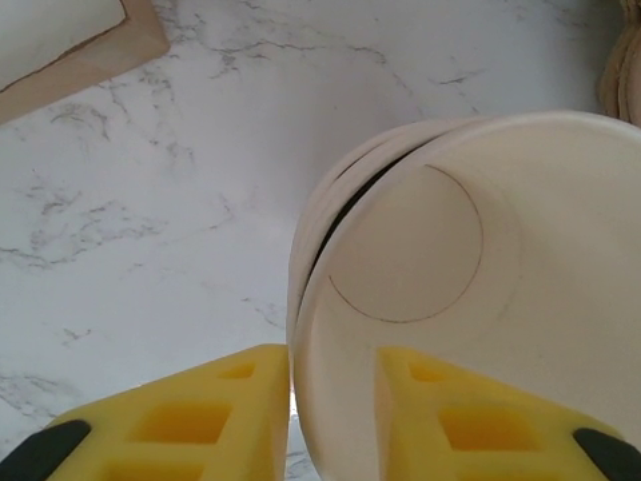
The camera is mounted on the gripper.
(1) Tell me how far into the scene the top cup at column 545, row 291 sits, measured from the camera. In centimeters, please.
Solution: 15.4 cm
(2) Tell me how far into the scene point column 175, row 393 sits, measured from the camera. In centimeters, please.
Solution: 7.4 cm
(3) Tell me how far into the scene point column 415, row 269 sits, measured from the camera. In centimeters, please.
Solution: 20.4 cm
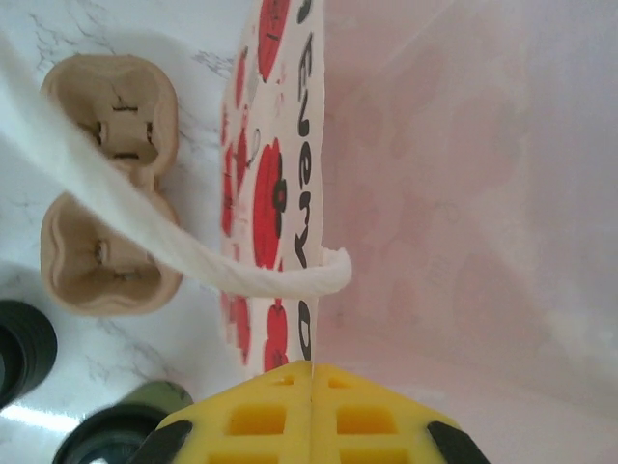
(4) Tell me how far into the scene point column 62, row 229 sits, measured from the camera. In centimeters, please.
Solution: 30.2 cm
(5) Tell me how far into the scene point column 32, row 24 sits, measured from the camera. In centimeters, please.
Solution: 35.8 cm
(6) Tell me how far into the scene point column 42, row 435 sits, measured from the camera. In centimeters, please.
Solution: 34.0 cm
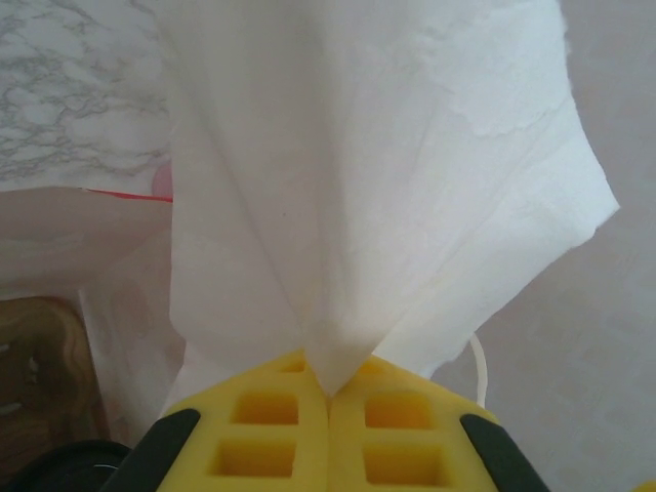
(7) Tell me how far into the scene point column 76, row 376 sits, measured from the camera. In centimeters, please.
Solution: 31.1 cm
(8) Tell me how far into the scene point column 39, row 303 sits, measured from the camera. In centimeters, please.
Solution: 30.8 cm
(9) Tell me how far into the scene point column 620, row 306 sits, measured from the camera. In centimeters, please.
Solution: 41.1 cm
